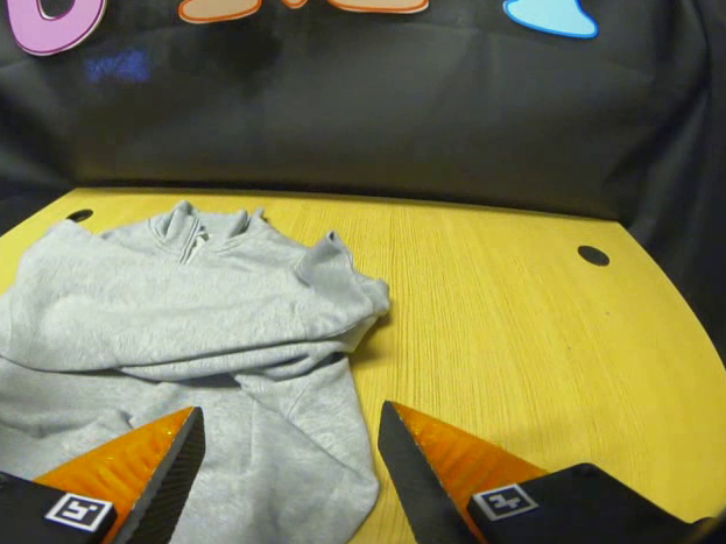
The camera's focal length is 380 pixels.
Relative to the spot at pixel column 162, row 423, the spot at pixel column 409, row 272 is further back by 306mm.
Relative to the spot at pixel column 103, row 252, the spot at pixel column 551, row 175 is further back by 246mm.
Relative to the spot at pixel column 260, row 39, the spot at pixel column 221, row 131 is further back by 95mm.
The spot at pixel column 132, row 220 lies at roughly 507mm from the camera.
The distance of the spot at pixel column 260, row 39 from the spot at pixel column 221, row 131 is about 181mm.
